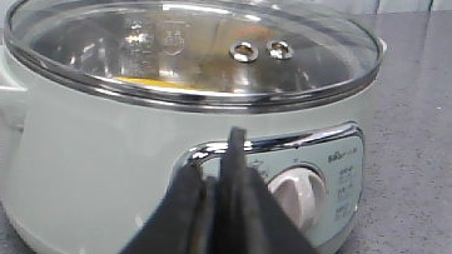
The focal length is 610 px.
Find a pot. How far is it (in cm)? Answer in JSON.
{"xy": [108, 75], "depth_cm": 30.5}
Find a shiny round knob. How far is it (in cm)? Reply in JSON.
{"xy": [297, 188], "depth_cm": 30.6}
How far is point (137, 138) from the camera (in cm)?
30.1
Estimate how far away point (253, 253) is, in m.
0.088
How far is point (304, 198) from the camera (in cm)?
30.7
